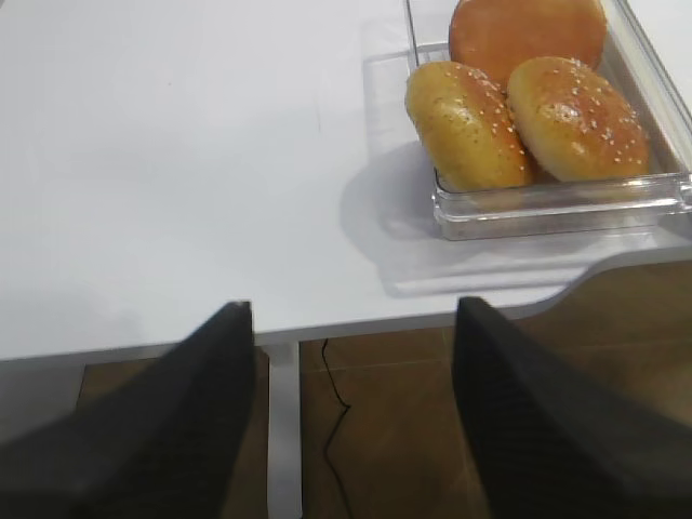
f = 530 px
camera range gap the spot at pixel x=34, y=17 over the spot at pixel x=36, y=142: 3.4in
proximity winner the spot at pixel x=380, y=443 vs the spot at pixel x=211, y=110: The spot at pixel x=211, y=110
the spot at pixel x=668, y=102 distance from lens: 12.0in
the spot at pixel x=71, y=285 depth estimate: 12.3in
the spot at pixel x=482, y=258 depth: 11.6in
